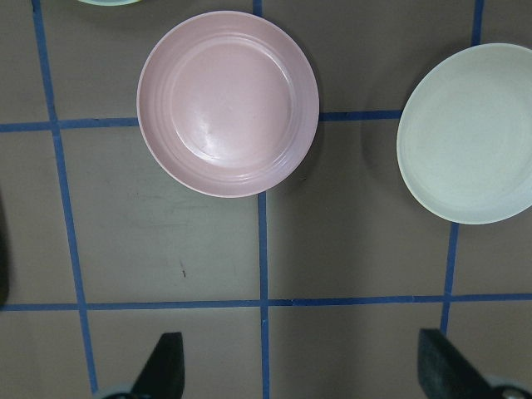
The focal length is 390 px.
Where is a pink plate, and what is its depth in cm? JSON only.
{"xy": [228, 101], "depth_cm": 45.4}
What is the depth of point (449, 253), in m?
0.51
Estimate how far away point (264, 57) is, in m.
0.44
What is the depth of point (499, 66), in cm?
42.4
